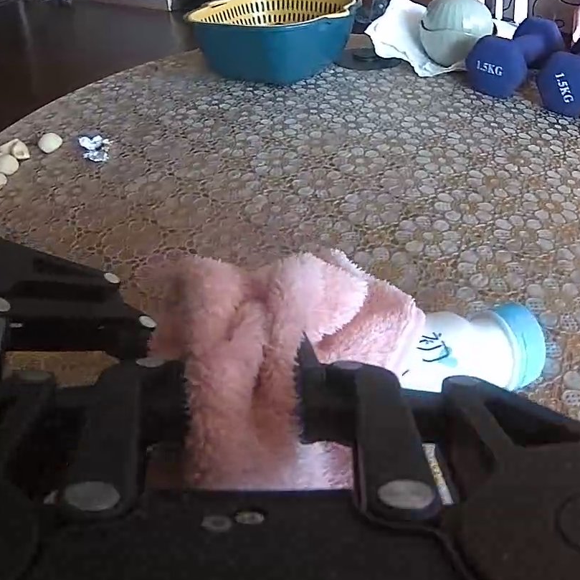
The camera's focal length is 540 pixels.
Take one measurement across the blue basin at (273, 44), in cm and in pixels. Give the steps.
Actual size: about 17.2 cm
Edge pixels: (193, 34), (348, 40)
Size in the image = sqrt((348 - 193)^2 + (40 - 34)^2) = 155 px
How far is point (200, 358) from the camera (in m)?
0.104
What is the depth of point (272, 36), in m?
0.512
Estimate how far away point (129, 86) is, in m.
0.631
